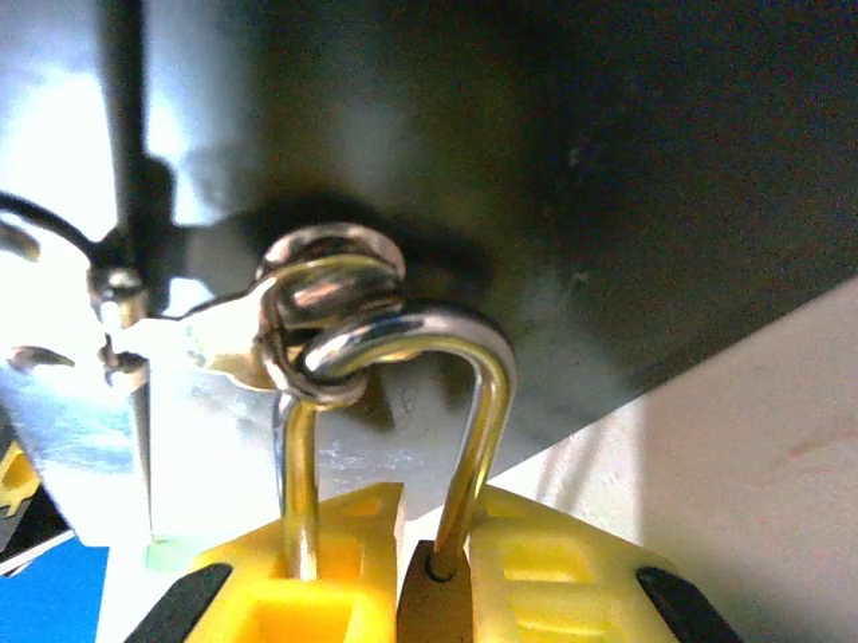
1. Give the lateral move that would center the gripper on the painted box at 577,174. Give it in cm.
Right by 1.2 cm.
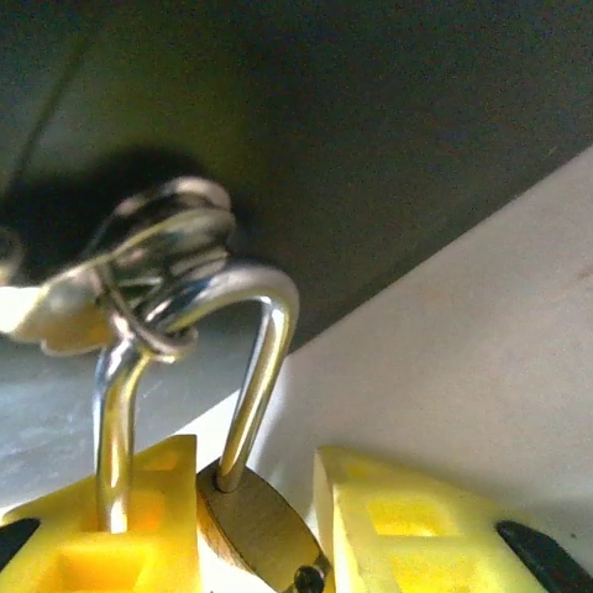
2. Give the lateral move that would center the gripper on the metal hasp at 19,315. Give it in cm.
Left by 3.0 cm.
